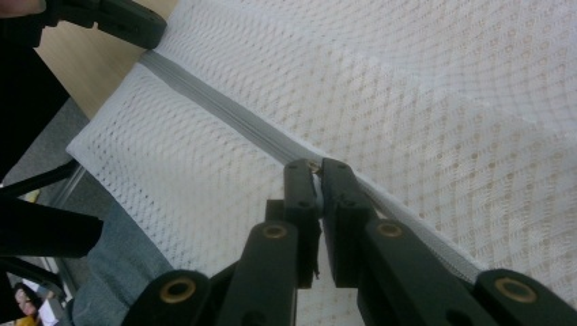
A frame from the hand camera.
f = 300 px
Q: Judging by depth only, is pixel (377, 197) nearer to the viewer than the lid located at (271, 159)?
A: Not found
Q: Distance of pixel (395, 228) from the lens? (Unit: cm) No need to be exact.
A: 7 cm
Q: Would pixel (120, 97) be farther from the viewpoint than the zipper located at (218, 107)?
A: Yes
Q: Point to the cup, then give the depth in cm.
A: No cup visible
